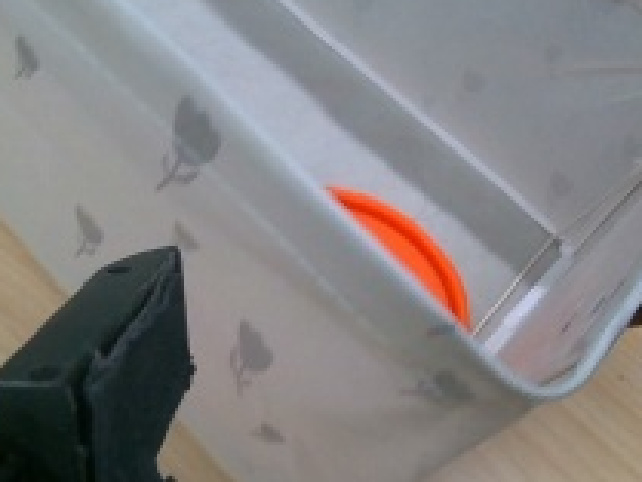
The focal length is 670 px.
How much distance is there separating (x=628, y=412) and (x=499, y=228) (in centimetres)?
14.0

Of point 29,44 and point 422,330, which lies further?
point 29,44

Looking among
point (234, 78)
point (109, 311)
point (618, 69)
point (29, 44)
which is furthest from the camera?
point (234, 78)

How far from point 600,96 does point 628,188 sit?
0.190 feet

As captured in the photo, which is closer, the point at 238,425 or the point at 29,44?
the point at 29,44

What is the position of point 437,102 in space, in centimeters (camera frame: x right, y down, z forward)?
(8.5, -9.9, 47.4)

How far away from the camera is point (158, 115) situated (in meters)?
0.194

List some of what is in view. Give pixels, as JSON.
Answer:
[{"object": "orange disc", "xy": [403, 250]}]

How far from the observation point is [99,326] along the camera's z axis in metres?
0.077

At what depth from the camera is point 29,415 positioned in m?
0.067

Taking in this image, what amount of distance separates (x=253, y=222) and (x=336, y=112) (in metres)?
0.295

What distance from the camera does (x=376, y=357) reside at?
0.591ft

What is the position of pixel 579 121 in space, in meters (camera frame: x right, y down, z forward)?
(0.161, -0.075, 0.405)

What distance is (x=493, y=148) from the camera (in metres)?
0.459

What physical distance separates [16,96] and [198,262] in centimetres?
9.9

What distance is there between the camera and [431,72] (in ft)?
1.526

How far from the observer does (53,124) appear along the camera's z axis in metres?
0.243

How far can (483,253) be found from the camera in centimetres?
42.9
